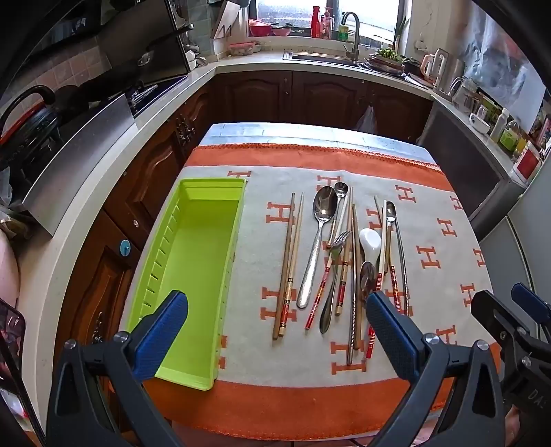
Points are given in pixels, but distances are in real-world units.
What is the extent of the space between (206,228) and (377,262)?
27.0 centimetres

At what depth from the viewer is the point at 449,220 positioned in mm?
342

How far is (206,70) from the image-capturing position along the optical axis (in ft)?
2.222

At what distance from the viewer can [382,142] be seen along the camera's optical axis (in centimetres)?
49.9

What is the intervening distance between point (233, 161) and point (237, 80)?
665mm

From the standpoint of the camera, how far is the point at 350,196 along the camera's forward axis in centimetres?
36.5

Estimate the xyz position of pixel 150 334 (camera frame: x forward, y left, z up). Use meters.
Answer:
(0.070, 0.052, -0.042)

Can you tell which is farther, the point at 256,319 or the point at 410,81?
the point at 410,81

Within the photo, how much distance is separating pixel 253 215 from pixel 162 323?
0.273 m

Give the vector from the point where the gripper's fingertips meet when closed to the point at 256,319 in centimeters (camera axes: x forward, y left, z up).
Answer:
(12.0, 2.2, -7.5)

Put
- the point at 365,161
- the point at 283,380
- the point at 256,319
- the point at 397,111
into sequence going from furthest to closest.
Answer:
the point at 397,111
the point at 365,161
the point at 256,319
the point at 283,380

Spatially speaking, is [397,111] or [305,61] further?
[397,111]

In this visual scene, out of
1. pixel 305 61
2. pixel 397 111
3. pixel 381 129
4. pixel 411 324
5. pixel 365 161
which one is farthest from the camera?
pixel 381 129

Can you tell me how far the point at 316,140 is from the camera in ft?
1.583

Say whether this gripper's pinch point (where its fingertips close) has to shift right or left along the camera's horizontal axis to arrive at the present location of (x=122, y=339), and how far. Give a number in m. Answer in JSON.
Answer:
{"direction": "left", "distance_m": 0.062}

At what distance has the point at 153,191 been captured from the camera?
0.493m

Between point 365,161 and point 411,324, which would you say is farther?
point 365,161

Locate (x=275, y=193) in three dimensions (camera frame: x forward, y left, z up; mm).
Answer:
(371, -2, 70)

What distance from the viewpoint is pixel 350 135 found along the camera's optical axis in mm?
507

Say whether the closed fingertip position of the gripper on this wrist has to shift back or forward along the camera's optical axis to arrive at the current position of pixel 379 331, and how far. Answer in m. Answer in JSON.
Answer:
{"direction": "back", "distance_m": 0.042}

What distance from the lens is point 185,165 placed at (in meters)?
0.427

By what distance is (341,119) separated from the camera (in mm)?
919

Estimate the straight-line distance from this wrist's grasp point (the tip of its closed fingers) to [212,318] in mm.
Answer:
162

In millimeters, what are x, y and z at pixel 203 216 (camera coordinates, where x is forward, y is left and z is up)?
(340, 119, 27)

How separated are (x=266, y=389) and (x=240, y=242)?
0.691 feet

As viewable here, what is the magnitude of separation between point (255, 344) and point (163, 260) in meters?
0.176

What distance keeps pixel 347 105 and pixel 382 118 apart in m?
0.202
